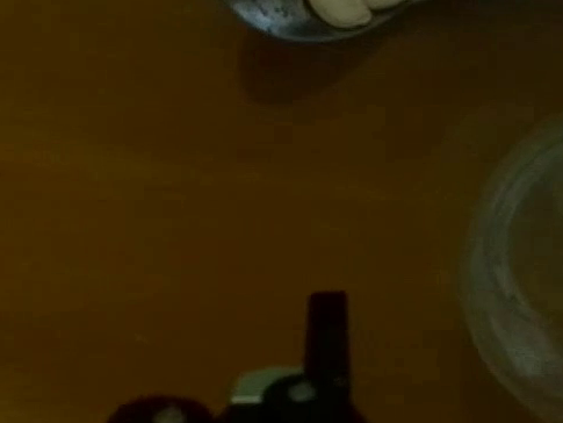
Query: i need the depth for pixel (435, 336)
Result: 255 mm
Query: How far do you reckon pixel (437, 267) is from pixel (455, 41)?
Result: 66 mm
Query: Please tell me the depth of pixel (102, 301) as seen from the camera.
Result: 247 mm
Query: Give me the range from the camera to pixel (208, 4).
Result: 227 mm
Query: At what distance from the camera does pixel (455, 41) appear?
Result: 233 mm
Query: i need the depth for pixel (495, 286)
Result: 246 mm
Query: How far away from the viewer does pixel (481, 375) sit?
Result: 259 mm
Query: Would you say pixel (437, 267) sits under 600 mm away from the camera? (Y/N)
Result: Y
